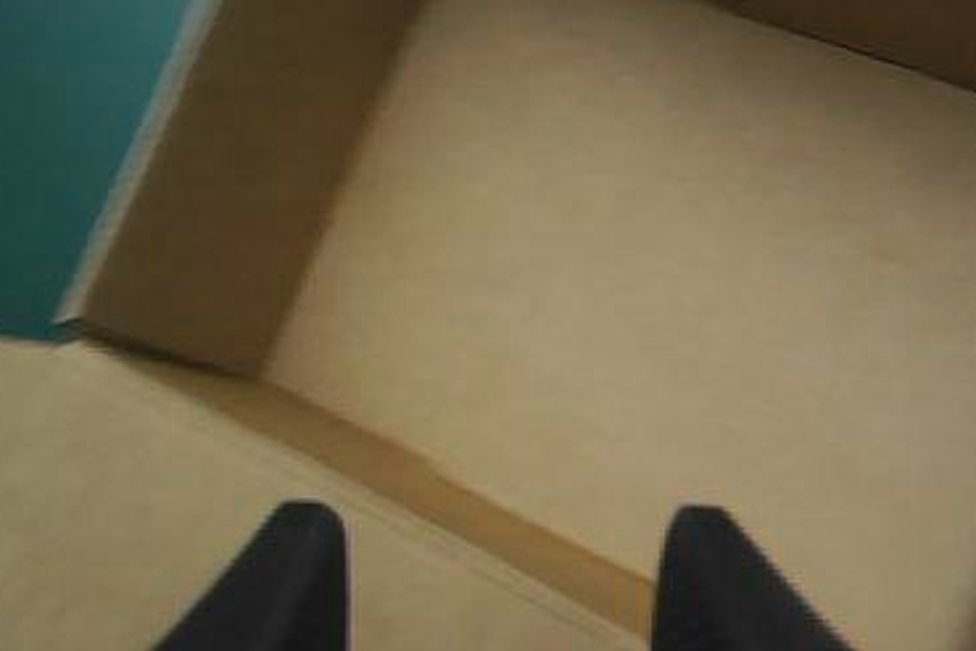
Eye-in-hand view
the brown box located at (x=700, y=238) left-right relation to gripper: Right.
the brown box located at (x=700, y=238) distance along gripper axis: 28.4 centimeters.
